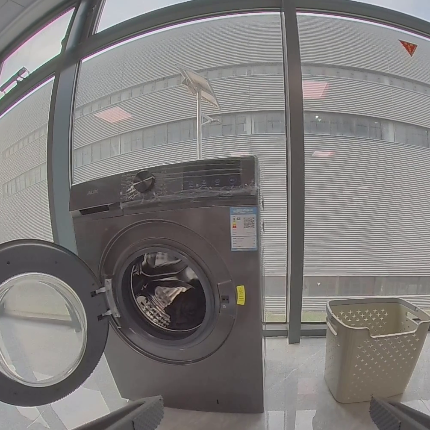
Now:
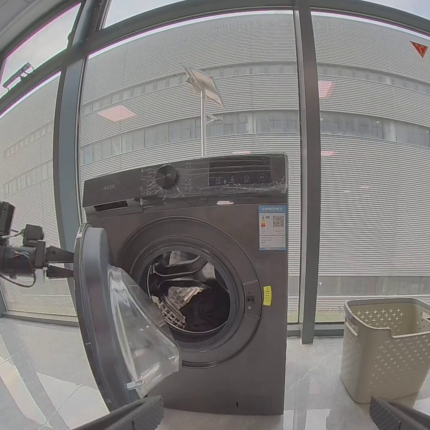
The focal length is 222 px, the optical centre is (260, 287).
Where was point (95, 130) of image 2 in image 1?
[93, 131]
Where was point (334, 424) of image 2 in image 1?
[317, 424]
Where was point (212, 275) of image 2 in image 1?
[194, 275]
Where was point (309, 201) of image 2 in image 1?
[294, 202]
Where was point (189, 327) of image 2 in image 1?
[172, 326]
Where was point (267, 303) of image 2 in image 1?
[241, 303]
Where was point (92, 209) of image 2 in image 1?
[77, 213]
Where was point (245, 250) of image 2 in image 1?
[218, 251]
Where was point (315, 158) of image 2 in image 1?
[300, 159]
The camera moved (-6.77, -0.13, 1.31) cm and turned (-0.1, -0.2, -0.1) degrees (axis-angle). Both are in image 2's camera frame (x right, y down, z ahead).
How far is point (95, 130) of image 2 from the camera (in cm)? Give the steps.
Same point in image 1: (93, 131)
Lens distortion: too large to triangulate
Depth by eye ≈ 99.0 cm
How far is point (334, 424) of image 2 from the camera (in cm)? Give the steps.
Same point in image 1: (317, 424)
Lens distortion: too large to triangulate
Depth by eye ≈ 68.0 cm
